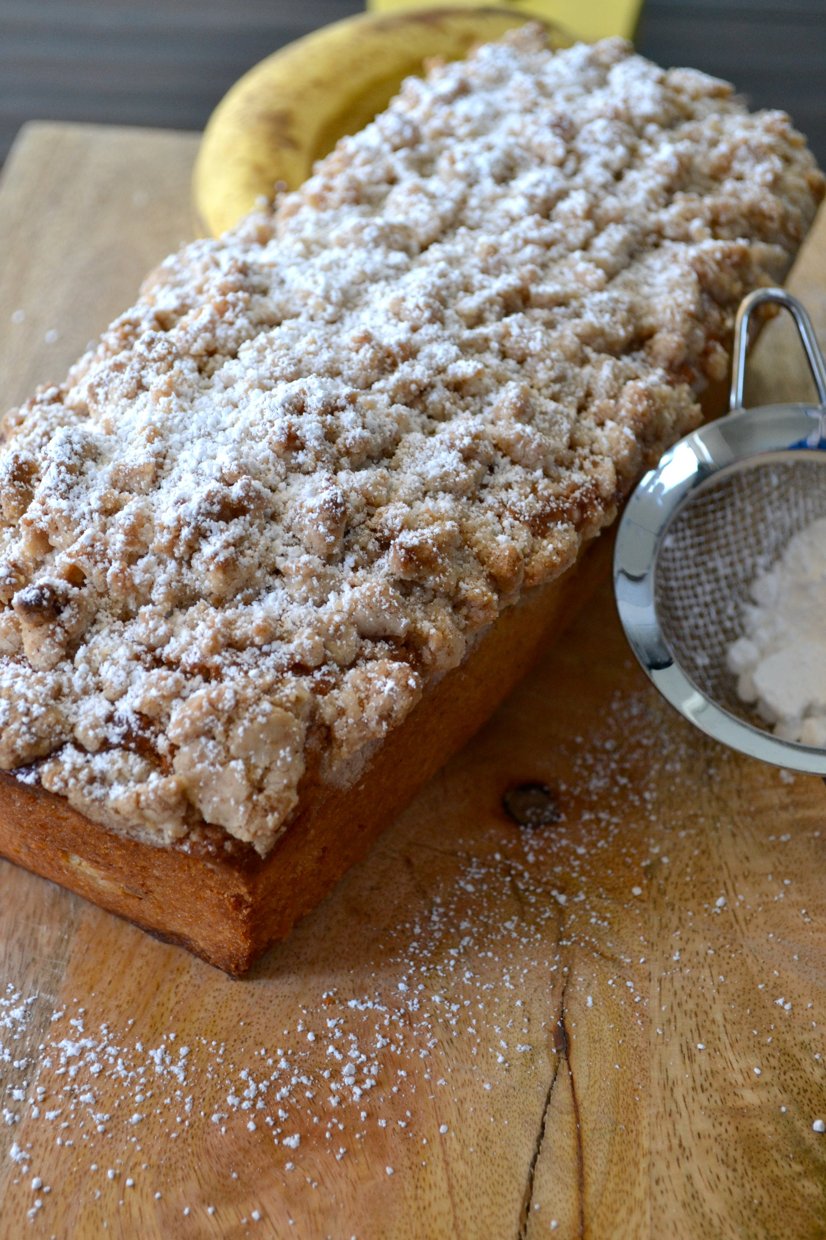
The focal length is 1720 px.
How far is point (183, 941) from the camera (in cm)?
46.2
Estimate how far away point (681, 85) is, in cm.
56.4
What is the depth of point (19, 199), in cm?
66.6
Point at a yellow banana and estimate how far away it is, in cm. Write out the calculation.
Location: (323, 98)
Edge pixels: (193, 184), (520, 13)
Size in pixels = √((520 − 193)² + (184 − 13)²) = 369 px
Physical size ≈ 13.5 cm
Distance = focal length × physical size / size in pixels = 1720 × 13.5 / 369 = 62.9 cm
